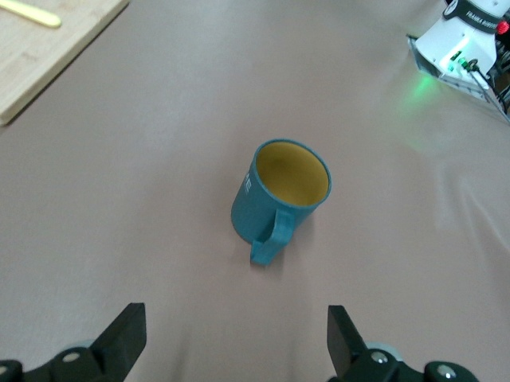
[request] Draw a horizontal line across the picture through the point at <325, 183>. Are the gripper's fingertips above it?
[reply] No.
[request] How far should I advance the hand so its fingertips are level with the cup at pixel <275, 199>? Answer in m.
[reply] Roughly 0.108 m.
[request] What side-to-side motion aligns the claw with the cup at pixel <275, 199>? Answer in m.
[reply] 0.026 m to the right, more or less.
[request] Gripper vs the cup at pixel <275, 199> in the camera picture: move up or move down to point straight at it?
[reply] Go up to aim at the cup at pixel <275, 199>.
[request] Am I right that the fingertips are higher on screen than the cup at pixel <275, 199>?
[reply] No.
